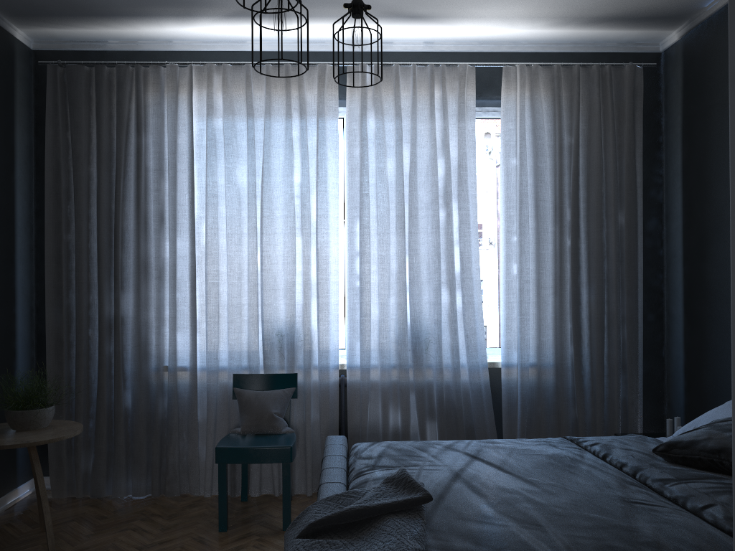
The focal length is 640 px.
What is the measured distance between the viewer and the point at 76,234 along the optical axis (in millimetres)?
4054

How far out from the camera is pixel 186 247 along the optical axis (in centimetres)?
411

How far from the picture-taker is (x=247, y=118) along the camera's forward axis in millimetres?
4063

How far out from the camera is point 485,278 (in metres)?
4.57

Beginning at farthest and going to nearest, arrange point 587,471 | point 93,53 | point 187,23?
point 93,53, point 187,23, point 587,471

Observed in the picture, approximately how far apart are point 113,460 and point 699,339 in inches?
150

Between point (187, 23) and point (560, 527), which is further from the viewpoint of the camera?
point (187, 23)

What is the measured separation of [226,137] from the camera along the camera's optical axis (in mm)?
4054

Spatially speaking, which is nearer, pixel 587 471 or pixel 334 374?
pixel 587 471

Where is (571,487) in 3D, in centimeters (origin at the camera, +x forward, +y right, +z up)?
(228, 73, -72)

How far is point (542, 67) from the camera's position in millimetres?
4158

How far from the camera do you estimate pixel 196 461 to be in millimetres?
4070

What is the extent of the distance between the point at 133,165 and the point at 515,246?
8.26ft

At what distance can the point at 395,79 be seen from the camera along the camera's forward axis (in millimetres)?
4089

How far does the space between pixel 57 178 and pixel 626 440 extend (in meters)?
3.64

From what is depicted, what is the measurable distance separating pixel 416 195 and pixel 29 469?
10.2 ft

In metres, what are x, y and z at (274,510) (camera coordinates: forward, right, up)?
(3.81, -0.56, -1.35)

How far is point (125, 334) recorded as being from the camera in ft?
13.5

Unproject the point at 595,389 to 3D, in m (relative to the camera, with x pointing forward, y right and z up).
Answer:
(4.14, 1.48, -0.67)

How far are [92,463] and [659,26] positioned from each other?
15.1ft

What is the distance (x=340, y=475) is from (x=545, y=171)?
2.49m

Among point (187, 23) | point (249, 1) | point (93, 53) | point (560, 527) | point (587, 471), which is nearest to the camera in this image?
point (560, 527)

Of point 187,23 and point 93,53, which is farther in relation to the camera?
point 93,53
